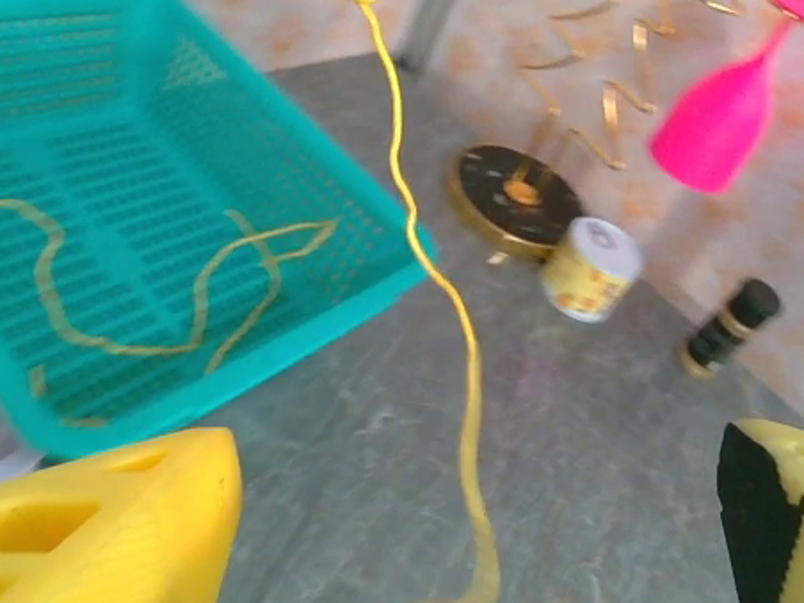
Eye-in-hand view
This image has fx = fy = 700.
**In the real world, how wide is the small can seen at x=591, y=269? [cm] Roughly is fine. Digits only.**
7

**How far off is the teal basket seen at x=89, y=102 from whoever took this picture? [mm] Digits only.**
570

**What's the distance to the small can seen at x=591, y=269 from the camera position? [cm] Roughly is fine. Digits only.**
61

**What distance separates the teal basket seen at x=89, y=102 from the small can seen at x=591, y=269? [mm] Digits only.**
442

